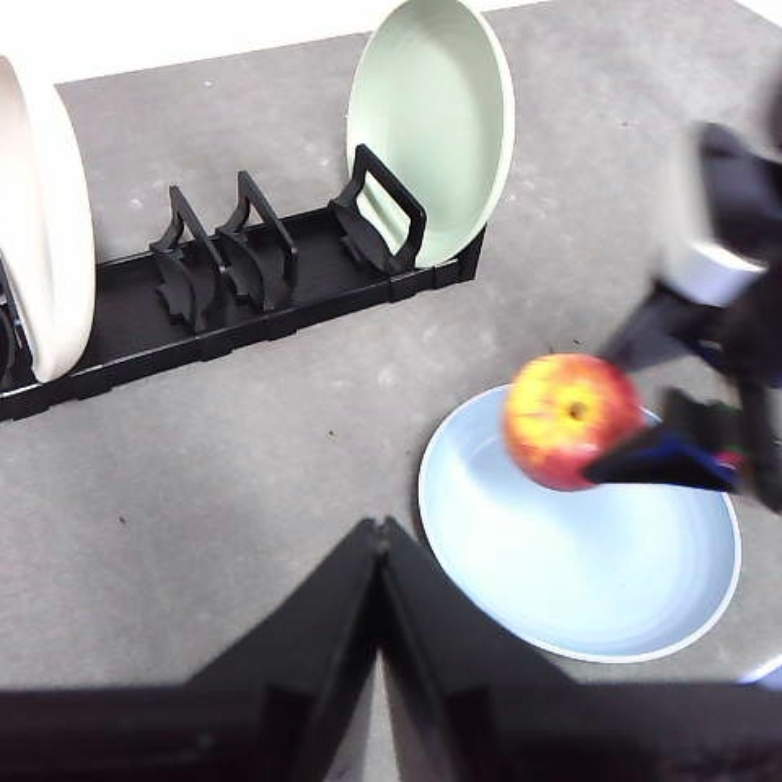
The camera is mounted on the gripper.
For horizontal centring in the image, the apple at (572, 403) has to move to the left.
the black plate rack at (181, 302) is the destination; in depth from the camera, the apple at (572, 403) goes farther
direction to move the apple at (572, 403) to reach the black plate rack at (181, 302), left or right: left
